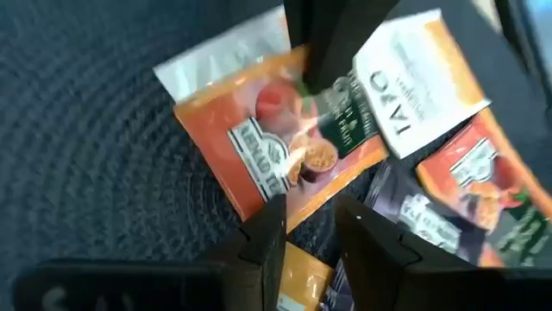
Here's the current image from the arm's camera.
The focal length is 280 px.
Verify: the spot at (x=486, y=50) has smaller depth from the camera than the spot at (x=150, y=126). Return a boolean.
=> false
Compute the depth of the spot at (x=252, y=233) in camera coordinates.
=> 71 mm
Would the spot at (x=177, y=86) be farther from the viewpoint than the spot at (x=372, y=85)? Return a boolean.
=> false
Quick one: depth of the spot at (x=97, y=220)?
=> 97 mm
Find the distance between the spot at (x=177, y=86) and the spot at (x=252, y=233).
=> 73 mm
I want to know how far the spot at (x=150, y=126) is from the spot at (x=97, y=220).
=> 39 mm
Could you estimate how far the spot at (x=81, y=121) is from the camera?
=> 103 mm
